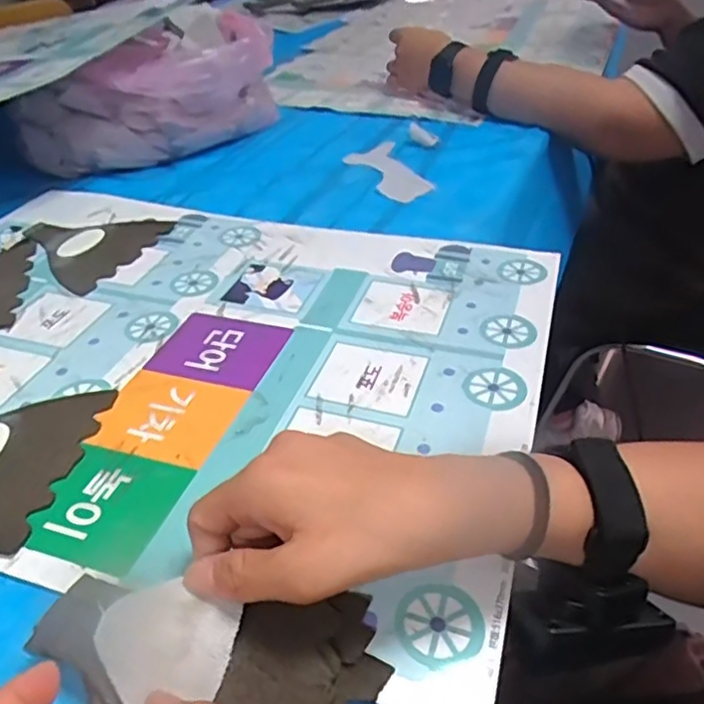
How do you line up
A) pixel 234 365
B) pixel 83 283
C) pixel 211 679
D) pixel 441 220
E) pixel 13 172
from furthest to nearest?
1. pixel 13 172
2. pixel 441 220
3. pixel 83 283
4. pixel 234 365
5. pixel 211 679

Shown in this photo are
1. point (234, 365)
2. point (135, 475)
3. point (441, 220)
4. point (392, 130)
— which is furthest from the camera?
point (392, 130)

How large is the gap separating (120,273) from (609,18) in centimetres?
77.2

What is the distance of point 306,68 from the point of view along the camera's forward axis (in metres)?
1.015

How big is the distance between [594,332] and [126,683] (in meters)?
0.806

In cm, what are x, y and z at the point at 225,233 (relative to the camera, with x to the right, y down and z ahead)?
(-12.2, -11.4, 59.7)

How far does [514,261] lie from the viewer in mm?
517

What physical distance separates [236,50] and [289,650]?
63.9cm

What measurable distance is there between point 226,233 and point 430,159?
0.808ft

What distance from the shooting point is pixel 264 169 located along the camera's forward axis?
27.81 inches

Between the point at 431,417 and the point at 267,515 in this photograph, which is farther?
the point at 431,417

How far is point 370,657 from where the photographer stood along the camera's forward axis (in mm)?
272

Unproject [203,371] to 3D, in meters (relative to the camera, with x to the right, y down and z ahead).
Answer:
(-0.104, 0.014, 0.434)

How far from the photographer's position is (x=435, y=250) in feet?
1.790

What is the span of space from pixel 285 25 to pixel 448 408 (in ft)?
3.636

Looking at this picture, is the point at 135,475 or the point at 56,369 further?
the point at 56,369

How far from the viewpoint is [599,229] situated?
2.590 feet

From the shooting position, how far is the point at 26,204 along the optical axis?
65.2 cm

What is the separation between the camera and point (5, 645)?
28.1 centimetres

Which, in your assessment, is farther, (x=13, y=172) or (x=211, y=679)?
(x=13, y=172)

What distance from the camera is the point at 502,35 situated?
1.012m

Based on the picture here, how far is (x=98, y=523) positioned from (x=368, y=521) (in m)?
0.167

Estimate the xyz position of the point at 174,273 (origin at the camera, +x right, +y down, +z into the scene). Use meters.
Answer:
(-0.155, -0.068, 0.541)
